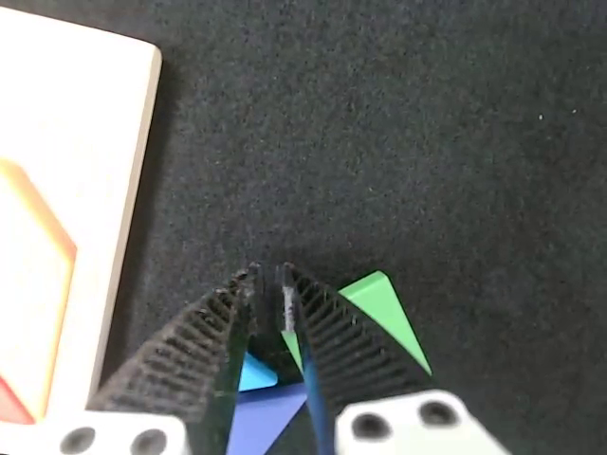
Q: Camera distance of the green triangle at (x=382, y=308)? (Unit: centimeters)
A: 12.5 cm, roughly.
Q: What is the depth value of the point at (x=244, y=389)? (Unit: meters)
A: Roughly 0.124 m from the viewpoint.
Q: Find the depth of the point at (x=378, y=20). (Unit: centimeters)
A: Depth: 12.6 cm.
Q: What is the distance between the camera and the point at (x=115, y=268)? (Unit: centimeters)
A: Roughly 12.2 cm from the viewpoint.
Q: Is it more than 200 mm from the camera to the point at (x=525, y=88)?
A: nope
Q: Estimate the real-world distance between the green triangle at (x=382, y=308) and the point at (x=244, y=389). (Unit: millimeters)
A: Around 46 mm.
